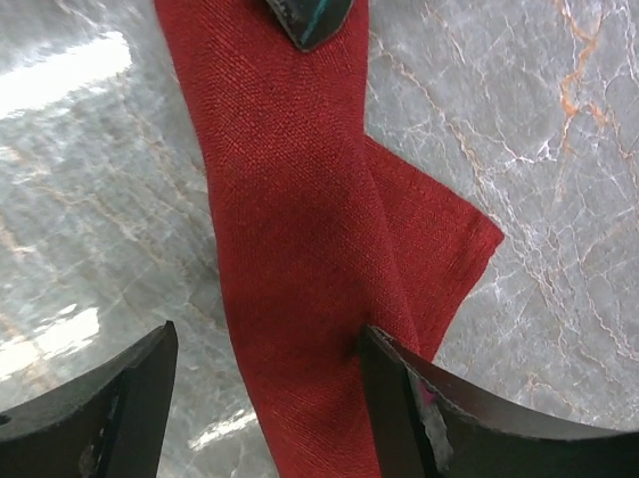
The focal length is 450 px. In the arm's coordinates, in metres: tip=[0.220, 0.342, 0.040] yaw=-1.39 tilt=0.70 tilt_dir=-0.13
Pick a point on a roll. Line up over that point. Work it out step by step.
Roll: pixel (297, 228)
Going straight down, the gripper lands at: (265, 335)
Gap right in the picture ~ 0.009 m
Gap up in the picture ~ 0.036 m
Picture right, in the arm's axes = (cos(yaw), sin(yaw)) = (cos(-1.39), sin(-1.39)) = (0.180, -0.984)
Picture up, in the arm's axes = (-sin(yaw), cos(yaw)) = (0.984, 0.180)
Move = gap right * picture right + gap up * picture up = 0.009 * (0.180, -0.984) + 0.036 * (0.984, 0.180) = (0.037, -0.002) m
Target = tip + move = (0.220, 0.342) + (0.037, -0.002) = (0.257, 0.340) m
Length of the move = sqrt(0.037**2 + (-0.002)**2) = 0.037 m
Already lined up (within 0.02 m)? 0.037 >= 0.02, so no
